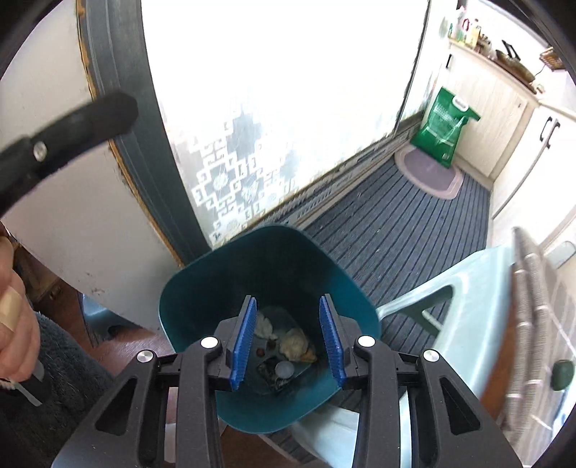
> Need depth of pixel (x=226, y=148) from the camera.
301 mm
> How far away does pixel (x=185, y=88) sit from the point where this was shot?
187 mm
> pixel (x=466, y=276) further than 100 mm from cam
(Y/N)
Y
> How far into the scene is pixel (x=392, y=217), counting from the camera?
717 mm
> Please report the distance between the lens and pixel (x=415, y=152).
989 mm
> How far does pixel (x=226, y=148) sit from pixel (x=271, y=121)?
93 mm
